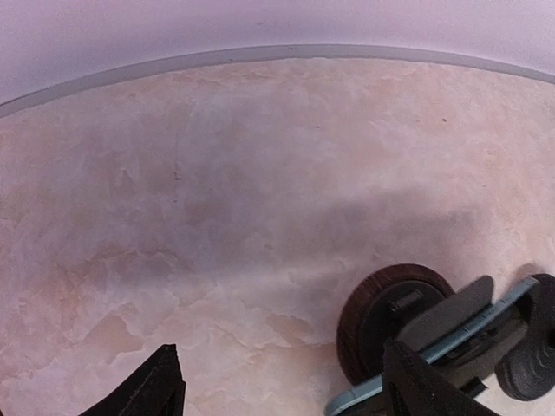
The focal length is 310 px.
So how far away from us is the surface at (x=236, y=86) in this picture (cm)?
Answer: 21.9 centimetres
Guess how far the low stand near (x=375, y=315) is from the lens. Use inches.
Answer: 6.6 inches
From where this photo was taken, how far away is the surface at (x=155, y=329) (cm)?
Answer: 16.6 centimetres
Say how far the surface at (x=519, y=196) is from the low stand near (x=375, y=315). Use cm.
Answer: 18.9 centimetres
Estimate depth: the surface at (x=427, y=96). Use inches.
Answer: 9.4 inches
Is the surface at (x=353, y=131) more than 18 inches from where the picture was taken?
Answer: No
